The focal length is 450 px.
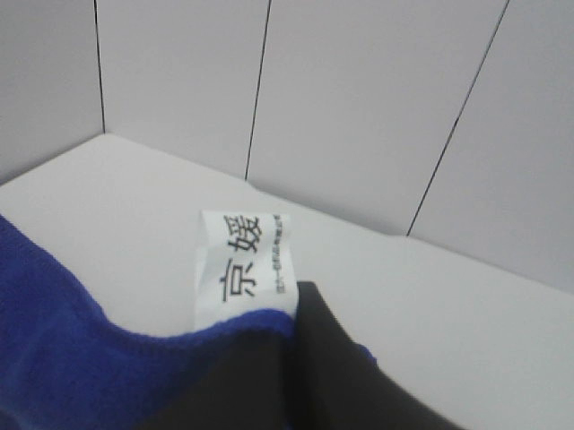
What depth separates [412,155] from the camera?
788mm

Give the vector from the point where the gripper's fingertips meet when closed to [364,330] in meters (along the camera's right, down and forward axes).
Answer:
(0.120, 0.171, 0.573)

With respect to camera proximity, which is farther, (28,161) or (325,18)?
(28,161)

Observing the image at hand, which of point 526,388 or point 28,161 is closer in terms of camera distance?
point 526,388

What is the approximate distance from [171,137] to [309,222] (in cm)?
35.6

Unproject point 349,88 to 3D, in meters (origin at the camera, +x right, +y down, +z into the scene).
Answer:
(0.104, -0.186, 0.752)

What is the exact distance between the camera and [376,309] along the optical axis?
2.400 ft

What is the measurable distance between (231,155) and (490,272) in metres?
0.556

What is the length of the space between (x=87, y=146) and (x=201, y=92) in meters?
0.290

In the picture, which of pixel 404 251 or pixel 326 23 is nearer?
pixel 326 23

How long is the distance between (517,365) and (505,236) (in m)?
0.234

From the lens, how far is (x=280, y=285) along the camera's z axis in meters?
0.108

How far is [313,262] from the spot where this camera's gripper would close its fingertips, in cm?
68.3

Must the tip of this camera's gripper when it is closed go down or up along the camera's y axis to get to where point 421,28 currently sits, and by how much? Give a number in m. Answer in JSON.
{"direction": "up", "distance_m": 0.279}

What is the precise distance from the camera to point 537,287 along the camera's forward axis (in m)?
0.834

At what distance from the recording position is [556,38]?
0.605m

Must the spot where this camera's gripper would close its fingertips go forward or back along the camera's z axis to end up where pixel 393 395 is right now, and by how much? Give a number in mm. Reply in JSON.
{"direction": "back", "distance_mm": 51}

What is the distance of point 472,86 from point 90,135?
2.582 ft

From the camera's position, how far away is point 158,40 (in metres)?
0.831

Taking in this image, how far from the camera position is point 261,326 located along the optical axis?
9.2cm

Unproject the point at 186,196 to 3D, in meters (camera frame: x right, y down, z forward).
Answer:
(-0.198, -0.005, 0.887)

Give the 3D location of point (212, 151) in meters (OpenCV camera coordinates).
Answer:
(-0.160, -0.101, 0.957)

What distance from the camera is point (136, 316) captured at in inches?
25.67

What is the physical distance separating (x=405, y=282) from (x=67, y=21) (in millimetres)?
755

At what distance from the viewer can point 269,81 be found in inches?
31.59
